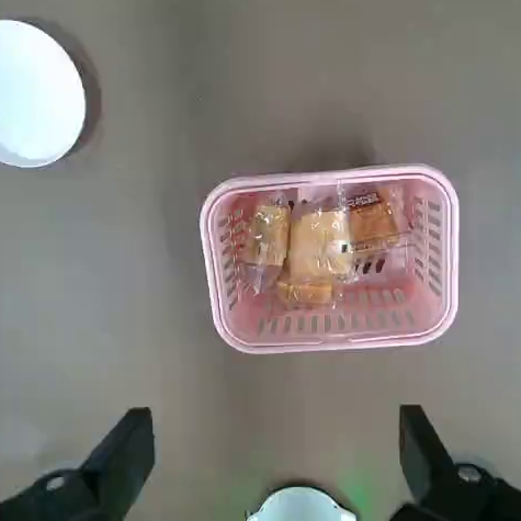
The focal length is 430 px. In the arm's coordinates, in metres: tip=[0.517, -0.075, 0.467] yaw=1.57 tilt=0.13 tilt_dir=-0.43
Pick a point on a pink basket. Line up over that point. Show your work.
Pink basket: pixel (403, 304)
Where the gripper would land: (313, 235)
Error right in the image ≈ 0.115 m
Error up in the image ≈ -0.098 m
Image right, in the arm's axes = (cos(yaw), sin(yaw)) = (cos(1.57), sin(1.57)) = (0.001, 1.000)
Image up, in the arm's axes = (-sin(yaw), cos(yaw)) = (-1.000, 0.001)
Move = error right × image right + error up × image up = 0.115 × (0.001, 1.000) + (-0.098) × (-1.000, 0.001) = (0.098, 0.115) m
New position = tip + move = (0.517, -0.075) + (0.098, 0.115) = (0.615, 0.040) m
Distance to move = √(0.098² + 0.115²) = 0.151 m
Lined up before the move (within 0.02 m)? 0.151 ≥ 0.02, so no
